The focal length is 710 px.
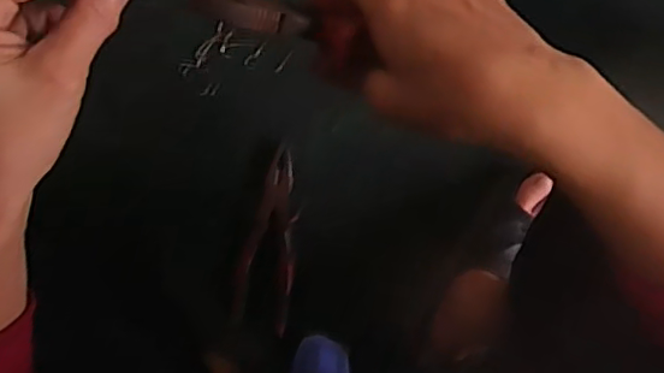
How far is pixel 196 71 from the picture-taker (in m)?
0.74

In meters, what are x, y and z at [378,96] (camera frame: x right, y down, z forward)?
(0.020, -0.040, 0.312)

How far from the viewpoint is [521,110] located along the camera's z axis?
0.28m

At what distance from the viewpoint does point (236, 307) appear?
736mm

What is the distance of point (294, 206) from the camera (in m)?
0.75

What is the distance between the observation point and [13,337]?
0.32 meters

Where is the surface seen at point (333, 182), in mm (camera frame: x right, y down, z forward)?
(2, -4, 753)

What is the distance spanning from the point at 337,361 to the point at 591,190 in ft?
1.57

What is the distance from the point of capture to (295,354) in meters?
0.74

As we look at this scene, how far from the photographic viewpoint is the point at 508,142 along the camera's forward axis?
279 mm

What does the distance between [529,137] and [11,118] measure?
0.20m

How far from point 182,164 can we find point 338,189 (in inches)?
6.53

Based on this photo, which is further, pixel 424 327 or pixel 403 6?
pixel 424 327

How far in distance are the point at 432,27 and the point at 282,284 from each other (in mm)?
497

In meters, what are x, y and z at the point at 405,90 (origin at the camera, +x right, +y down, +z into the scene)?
(0.032, -0.041, 0.303)

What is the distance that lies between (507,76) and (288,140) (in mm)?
486

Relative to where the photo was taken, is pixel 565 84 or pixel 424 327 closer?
pixel 565 84

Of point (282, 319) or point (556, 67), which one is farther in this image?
point (282, 319)

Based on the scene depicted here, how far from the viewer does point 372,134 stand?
2.460ft

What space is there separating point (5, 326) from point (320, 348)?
45.1cm

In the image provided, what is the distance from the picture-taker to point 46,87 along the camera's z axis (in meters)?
0.28
